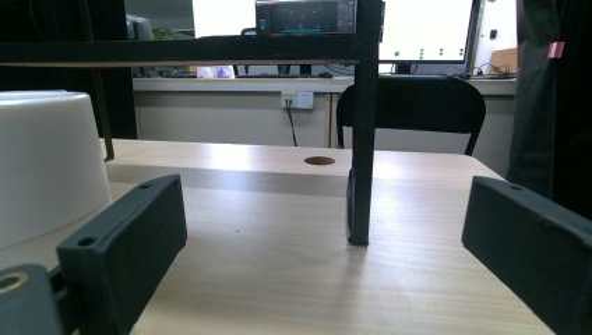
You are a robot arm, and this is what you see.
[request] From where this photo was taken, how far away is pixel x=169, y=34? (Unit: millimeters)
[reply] 3933mm.
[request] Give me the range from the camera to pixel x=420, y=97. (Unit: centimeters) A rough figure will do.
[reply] 92cm.
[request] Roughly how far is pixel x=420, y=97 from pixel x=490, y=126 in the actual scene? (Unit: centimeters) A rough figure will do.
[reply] 77cm.
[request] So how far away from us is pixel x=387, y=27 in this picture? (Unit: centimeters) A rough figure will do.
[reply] 172cm.
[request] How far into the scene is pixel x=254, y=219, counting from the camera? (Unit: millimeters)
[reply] 360mm.
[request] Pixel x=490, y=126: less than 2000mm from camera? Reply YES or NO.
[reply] YES.
